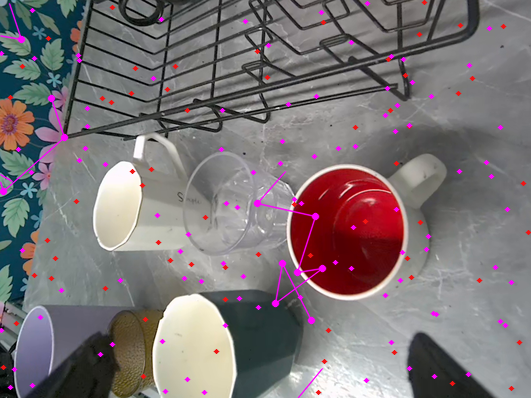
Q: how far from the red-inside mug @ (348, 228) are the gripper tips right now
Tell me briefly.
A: The gap is 8.5 inches.
